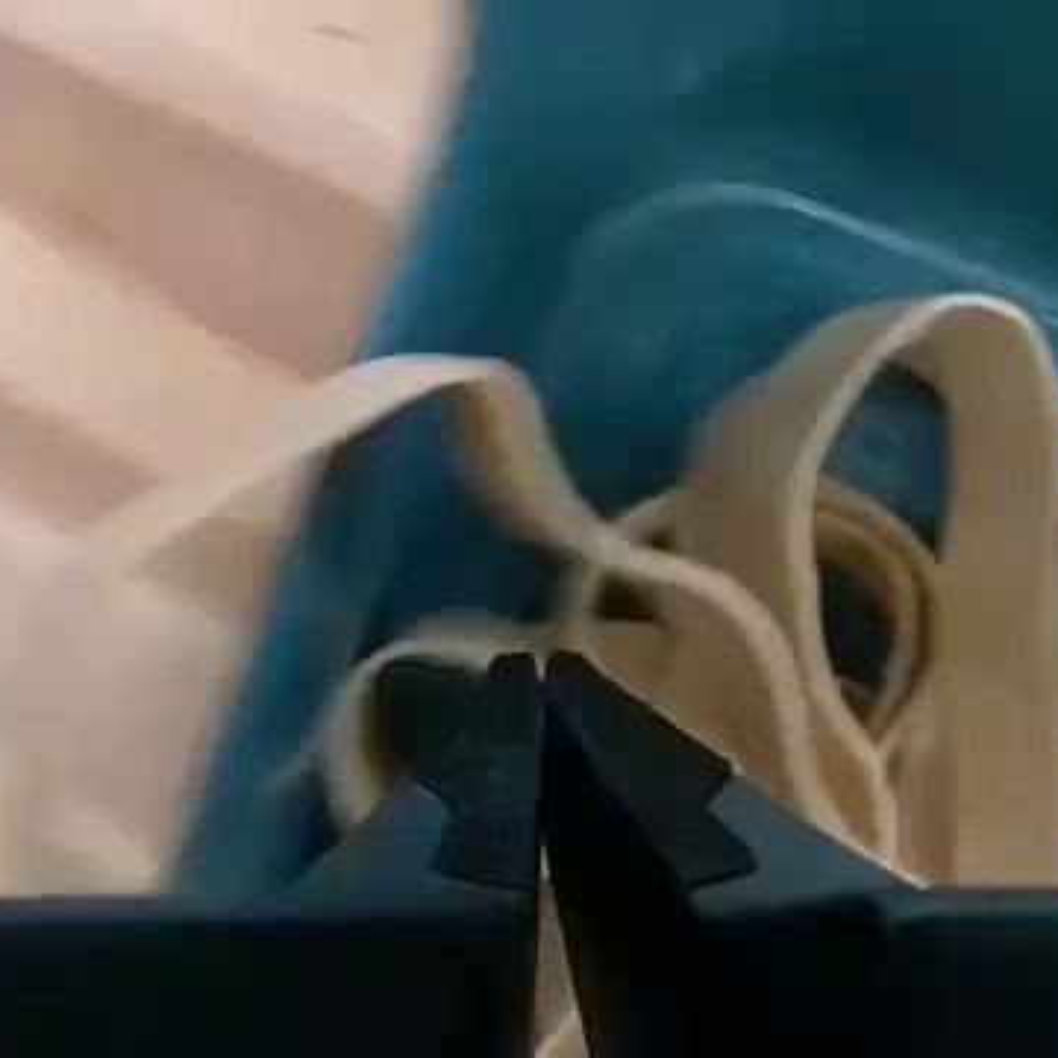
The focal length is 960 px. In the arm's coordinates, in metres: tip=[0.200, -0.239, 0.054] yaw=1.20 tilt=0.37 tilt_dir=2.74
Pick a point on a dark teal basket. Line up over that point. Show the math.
Dark teal basket: pixel (739, 166)
Spot straight below the gripper: (516, 640)
Gap right in the picture ~ 0.039 m
Gap up in the picture ~ 0.083 m
Picture right, in the arm's axes = (cos(yaw), sin(yaw)) = (cos(1.20), sin(1.20)) = (0.362, 0.932)
Picture up, in the arm's axes = (-sin(yaw), cos(yaw)) = (-0.932, 0.362)
Move = gap right * picture right + gap up * picture up = 0.039 * (0.362, 0.932) + 0.083 * (-0.932, 0.362) = (-0.063, 0.066) m
New position = tip + move = (0.200, -0.239) + (-0.063, 0.066) = (0.137, -0.173) m
Distance to move = sqrt((-0.063)**2 + 0.066**2) = 0.091 m
Lined up already (within 0.02 m)? 0.091 >= 0.02, so no
